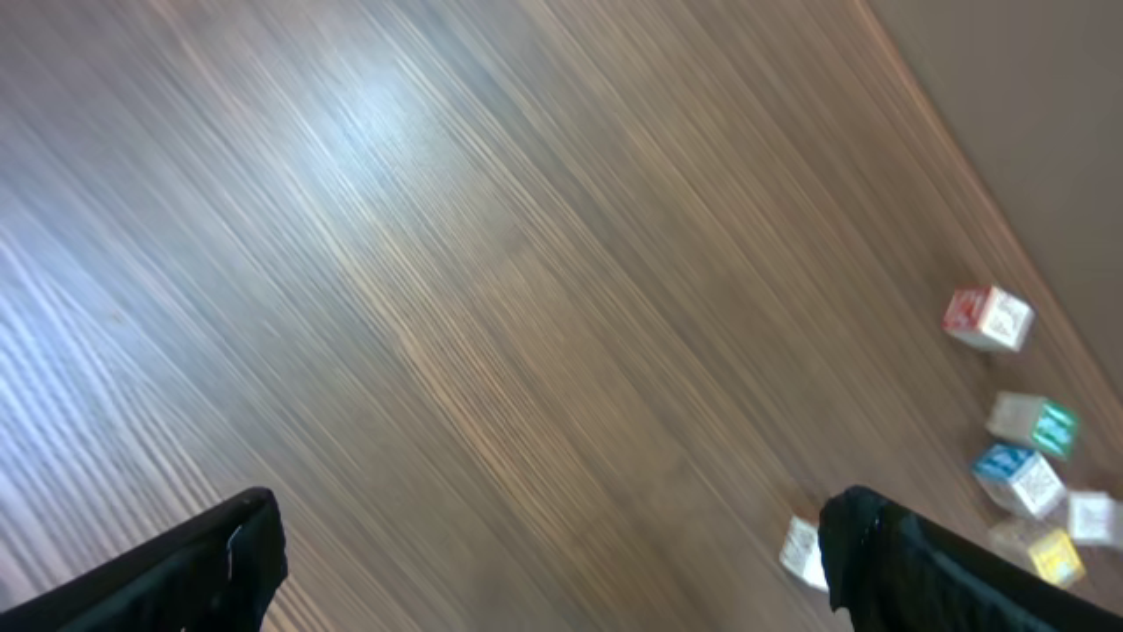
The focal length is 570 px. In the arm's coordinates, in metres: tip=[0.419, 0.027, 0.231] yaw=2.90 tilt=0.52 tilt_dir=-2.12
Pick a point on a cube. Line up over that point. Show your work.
Cube: at (988, 316)
Going straight down, the gripper lands at: (490, 391)
Offset right in the image ≈ 0.309 m
Offset up in the image ≈ 0.047 m
Image right, in the arm's axes = (cos(yaw), sin(yaw)) = (cos(2.90), sin(2.90)) = (-0.971, 0.239)
Image up, in the arm's axes = (-sin(yaw), cos(yaw)) = (-0.239, -0.971)
Move = offset right × image right + offset up × image up = 0.309 × (-0.971, 0.239) + 0.047 × (-0.239, -0.971) = (-0.311, 0.028) m
New position = tip + move = (0.419, 0.027) + (-0.311, 0.028) = (0.108, 0.055) m
Length of the move = √((-0.311)² + 0.028²) = 0.312 m
Lined up to begin with (within 0.02 m)? 0.312 ≥ 0.02, so no
